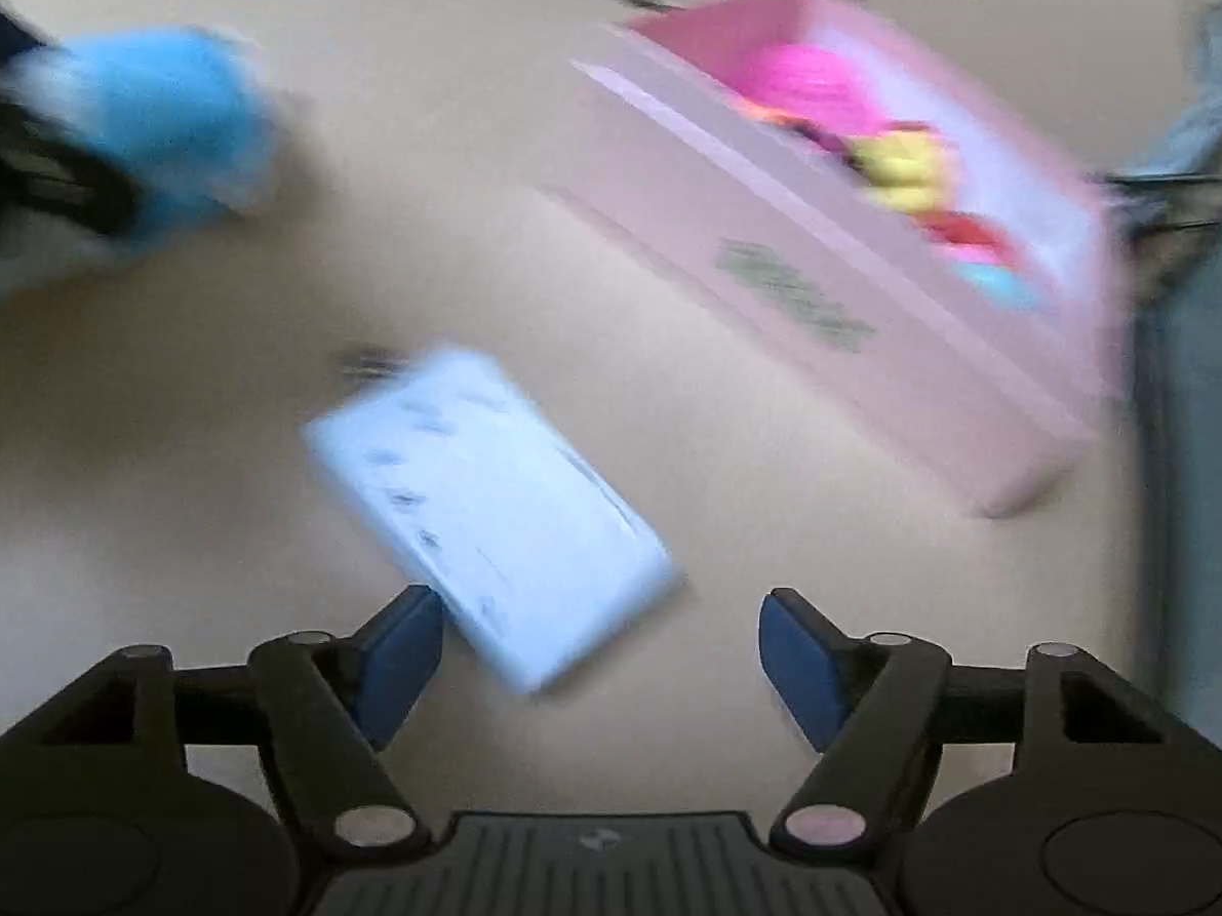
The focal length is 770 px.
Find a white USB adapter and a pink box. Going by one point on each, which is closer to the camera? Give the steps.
White USB adapter: at (486, 516), depth ≈ 18.1 cm
Pink box: at (796, 302), depth ≈ 23.8 cm
Compare the depths: 18.1 < 23.8
Closer: white USB adapter
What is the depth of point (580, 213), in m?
0.271
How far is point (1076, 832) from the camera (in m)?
0.048
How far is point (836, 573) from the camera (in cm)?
21.6
